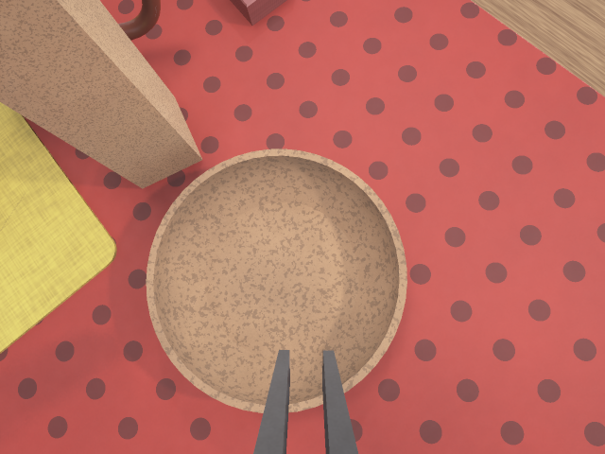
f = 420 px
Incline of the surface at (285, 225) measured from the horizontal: 0°
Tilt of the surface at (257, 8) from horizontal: 90°
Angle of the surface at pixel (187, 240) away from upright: 40°
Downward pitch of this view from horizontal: 78°
